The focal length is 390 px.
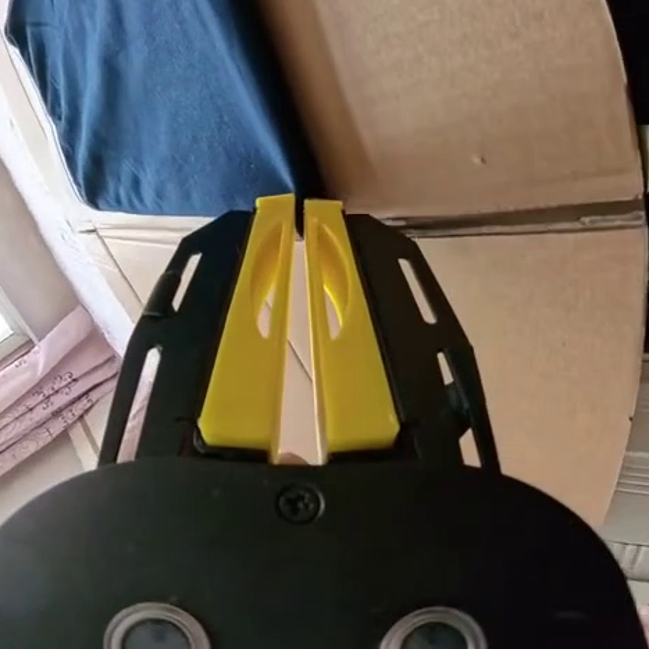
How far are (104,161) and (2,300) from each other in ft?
9.349

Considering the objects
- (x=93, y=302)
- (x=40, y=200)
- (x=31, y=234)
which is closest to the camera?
(x=40, y=200)

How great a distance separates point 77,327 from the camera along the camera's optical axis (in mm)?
2522

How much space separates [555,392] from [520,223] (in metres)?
0.135

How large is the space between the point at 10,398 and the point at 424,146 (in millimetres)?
3224

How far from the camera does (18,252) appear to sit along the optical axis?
2.192 m

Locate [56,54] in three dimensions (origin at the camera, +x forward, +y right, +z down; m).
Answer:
(0.278, -0.284, -0.263)

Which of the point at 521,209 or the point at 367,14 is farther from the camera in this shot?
the point at 521,209

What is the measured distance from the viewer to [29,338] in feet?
8.195

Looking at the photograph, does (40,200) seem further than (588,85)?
Yes

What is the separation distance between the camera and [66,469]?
240.1cm

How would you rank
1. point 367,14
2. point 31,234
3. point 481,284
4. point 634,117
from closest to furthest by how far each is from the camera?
point 634,117, point 367,14, point 481,284, point 31,234

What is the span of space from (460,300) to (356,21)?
0.178m

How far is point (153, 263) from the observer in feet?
1.940

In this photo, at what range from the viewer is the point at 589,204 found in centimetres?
16.4

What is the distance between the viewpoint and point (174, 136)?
259 mm

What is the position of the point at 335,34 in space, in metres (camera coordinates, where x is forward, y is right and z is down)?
(0.164, 0.009, -0.147)

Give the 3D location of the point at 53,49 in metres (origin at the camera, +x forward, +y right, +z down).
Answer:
(0.273, -0.287, -0.267)

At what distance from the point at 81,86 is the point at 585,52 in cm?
41.5

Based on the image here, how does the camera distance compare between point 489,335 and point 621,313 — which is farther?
point 489,335

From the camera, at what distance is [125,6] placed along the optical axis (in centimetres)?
18.5

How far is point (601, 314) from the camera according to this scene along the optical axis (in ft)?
0.632

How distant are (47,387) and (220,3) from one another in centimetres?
315.4
